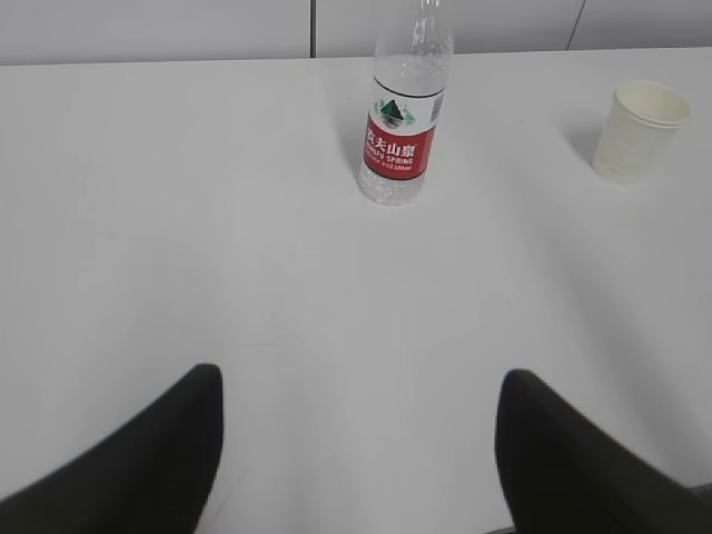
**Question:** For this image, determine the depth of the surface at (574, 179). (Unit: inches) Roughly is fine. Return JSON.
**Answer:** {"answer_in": 23}

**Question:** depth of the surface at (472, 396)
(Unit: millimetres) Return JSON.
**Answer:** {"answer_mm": 389}

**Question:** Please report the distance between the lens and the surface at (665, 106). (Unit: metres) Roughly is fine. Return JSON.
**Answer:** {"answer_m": 0.55}

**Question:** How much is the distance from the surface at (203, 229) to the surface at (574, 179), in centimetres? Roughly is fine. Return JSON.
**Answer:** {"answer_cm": 38}

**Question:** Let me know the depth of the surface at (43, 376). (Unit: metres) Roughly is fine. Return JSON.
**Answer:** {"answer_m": 0.38}

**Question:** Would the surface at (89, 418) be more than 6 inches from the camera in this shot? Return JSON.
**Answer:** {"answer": true}

